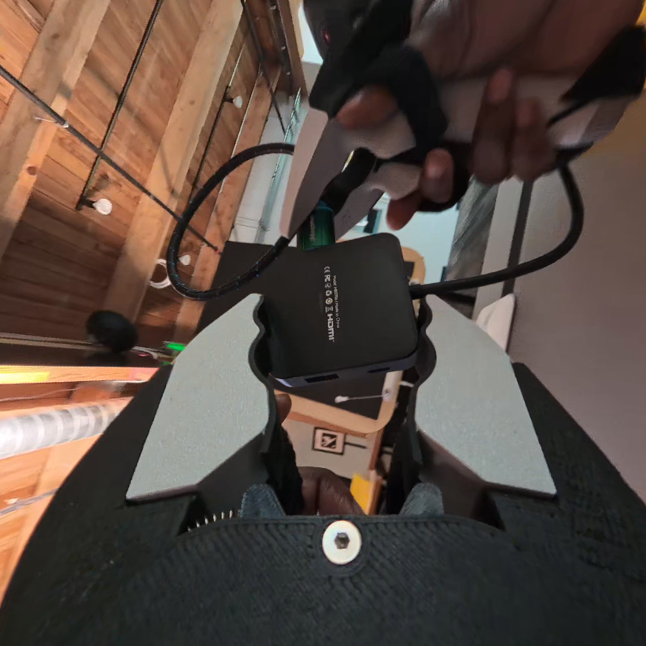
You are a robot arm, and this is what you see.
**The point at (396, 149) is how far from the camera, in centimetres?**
About 14.4 centimetres.

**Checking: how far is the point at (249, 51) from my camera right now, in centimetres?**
About 456.9 centimetres from the camera.

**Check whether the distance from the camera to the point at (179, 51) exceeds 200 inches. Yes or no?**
no

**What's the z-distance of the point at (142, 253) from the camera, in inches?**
Approximately 130.2 inches.

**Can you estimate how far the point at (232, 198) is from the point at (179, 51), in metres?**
It comes to 1.672 metres.

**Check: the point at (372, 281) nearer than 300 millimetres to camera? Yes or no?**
yes

